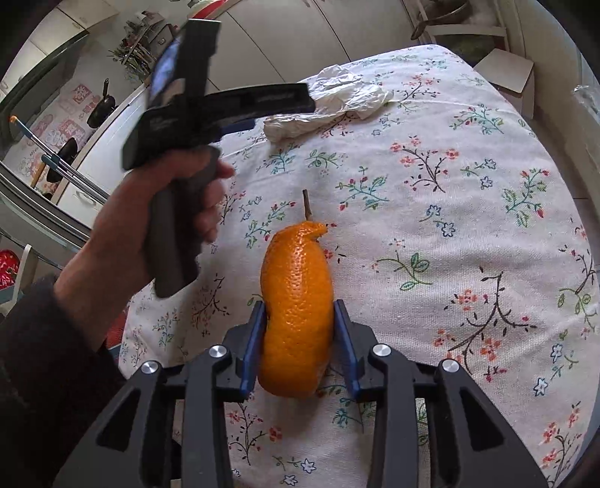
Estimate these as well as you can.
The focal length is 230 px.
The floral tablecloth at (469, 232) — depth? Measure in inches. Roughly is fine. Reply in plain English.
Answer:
The range from the camera to the floral tablecloth at (469, 232) is 4 inches.
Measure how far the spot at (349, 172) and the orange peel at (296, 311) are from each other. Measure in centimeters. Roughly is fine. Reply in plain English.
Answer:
The 3D distance between the spot at (349, 172) and the orange peel at (296, 311) comes to 12 centimeters.
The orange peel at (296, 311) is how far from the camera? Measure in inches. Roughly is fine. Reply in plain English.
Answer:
The depth of the orange peel at (296, 311) is 4 inches.
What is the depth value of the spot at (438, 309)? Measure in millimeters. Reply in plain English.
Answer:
The spot at (438, 309) has a depth from the camera of 98 millimeters.
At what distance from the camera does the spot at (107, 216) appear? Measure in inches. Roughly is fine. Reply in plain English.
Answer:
In this image, the depth of the spot at (107, 216) is roughly 4 inches.
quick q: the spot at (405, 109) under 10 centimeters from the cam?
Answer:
no
